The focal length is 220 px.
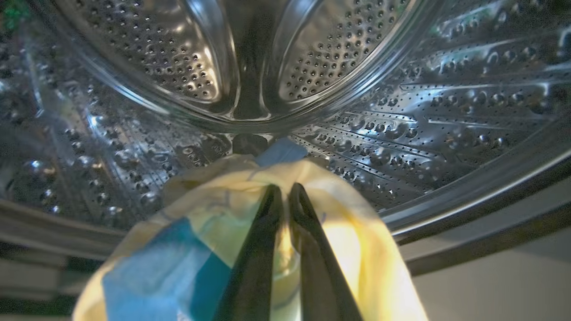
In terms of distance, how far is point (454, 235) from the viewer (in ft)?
0.47

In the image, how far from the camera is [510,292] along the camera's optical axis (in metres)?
0.11

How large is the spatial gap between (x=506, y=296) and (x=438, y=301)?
36 millimetres

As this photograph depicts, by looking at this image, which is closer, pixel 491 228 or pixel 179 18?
pixel 491 228

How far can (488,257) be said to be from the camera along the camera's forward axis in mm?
126

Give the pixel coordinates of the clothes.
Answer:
[357, 231]

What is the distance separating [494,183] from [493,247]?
0.130ft

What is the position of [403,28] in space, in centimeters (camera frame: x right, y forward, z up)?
(15.8, 28.3, 16.8)

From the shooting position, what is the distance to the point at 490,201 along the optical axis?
0.13 meters

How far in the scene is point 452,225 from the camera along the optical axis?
0.15m

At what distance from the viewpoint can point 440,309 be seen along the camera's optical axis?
13.0 cm

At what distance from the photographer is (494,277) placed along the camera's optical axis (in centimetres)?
12.0

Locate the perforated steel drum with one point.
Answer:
(446, 112)

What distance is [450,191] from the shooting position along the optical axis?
0.16 meters

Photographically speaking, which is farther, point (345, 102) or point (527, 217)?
point (345, 102)

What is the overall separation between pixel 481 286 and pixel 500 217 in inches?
1.68

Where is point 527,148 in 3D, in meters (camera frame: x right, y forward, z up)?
(0.151, 0.128, 0.004)

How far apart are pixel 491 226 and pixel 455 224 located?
0.064 feet
